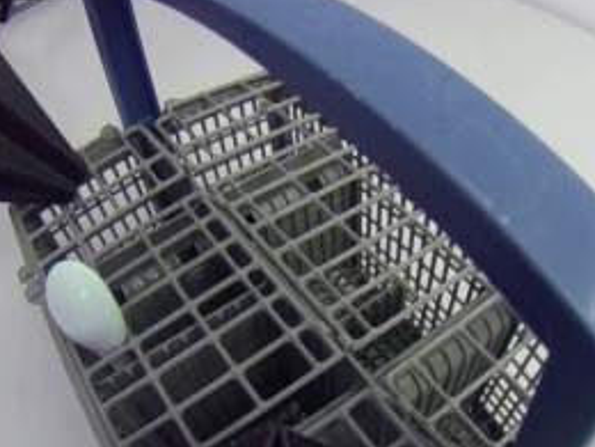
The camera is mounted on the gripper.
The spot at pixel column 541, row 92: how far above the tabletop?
0.0 in
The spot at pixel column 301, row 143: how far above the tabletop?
5.0 in
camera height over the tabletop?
9.9 in
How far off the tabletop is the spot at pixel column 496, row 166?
8.4 in
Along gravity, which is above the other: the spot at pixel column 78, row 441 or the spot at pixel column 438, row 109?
The spot at pixel column 438, row 109
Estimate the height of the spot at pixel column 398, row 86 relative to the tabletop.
8.5 in
